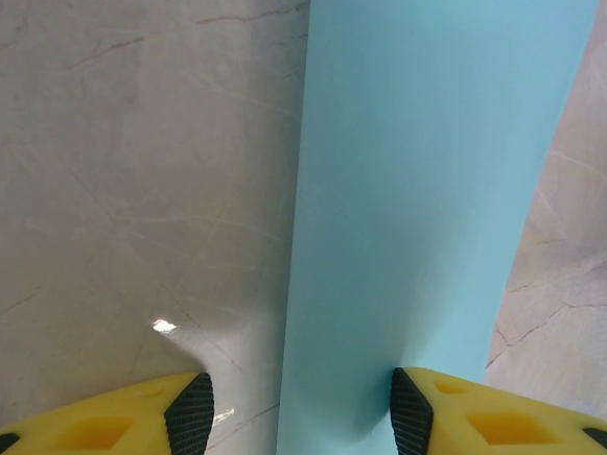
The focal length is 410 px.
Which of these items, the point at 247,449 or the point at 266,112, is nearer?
the point at 266,112

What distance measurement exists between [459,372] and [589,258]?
0.259 feet

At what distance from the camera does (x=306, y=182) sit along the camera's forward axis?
0.085 metres

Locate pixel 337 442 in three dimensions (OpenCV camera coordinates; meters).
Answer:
(0.010, 0.060, 0.114)

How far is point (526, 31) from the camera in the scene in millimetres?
103

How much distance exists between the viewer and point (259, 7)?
0.228 ft

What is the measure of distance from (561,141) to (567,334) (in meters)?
0.101

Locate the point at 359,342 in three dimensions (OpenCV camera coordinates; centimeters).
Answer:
(1.4, 3.0, 10.5)

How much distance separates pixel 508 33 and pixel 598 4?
0.039 meters

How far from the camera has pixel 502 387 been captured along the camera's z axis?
17.0cm

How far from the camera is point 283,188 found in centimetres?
8.4

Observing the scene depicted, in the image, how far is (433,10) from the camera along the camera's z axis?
0.086 metres

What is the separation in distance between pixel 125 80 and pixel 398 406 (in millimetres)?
83

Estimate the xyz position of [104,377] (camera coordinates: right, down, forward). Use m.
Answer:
(-0.039, 0.029, 0.078)

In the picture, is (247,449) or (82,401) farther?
(247,449)

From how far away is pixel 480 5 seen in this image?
0.092 m

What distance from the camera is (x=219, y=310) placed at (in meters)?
0.086

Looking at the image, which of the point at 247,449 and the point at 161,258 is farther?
the point at 247,449

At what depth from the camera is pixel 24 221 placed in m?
0.062

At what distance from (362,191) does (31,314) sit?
0.223ft

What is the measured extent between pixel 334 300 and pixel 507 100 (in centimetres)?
6.9
